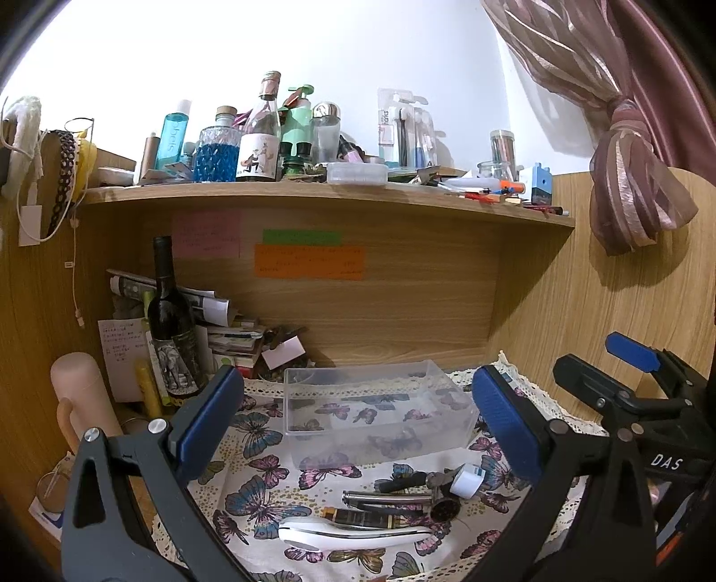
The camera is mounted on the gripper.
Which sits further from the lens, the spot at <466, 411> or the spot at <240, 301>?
the spot at <240, 301>

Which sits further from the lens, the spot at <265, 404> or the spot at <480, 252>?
the spot at <480, 252>

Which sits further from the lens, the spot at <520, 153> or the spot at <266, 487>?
the spot at <520, 153>

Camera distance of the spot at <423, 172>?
0.278 m

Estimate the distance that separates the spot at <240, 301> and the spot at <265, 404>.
0.201 m

